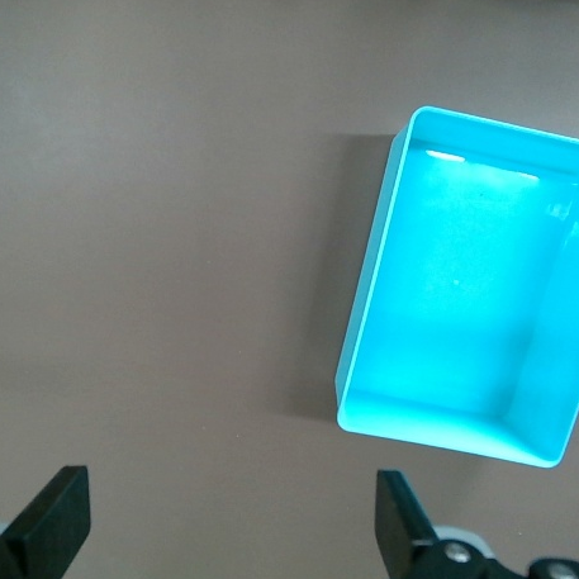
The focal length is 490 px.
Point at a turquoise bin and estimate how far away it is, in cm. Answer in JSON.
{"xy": [507, 231], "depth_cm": 56.2}
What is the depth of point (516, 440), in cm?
56.0
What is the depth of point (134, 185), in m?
0.548
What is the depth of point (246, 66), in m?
0.525
